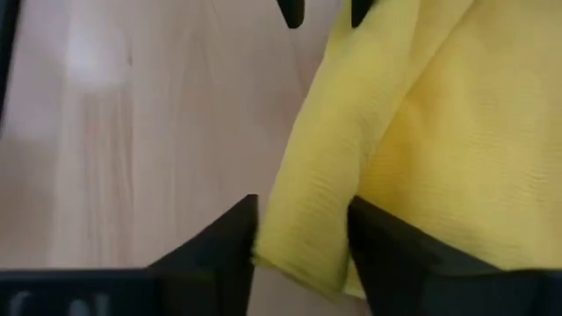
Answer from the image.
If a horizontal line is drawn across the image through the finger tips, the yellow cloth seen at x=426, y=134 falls above it.
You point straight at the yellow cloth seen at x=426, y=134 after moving 0.049 metres right and 0.024 metres up.
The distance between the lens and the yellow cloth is 0.116 metres.
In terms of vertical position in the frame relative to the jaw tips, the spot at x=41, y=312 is further down.
